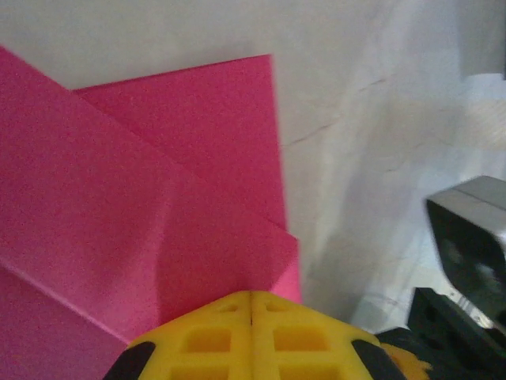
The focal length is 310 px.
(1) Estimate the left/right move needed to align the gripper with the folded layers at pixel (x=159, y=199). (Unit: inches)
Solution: That's 0.8 inches to the left.
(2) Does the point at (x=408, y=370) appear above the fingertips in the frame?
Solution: No.
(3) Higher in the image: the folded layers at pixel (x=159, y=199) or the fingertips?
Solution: In the image, the folded layers at pixel (x=159, y=199) appears higher than the fingertips.
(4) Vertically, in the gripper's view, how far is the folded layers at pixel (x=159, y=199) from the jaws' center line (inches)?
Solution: Moving 1.6 inches up aligns it.
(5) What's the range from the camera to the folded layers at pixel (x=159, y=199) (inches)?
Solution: Approximately 2.8 inches.
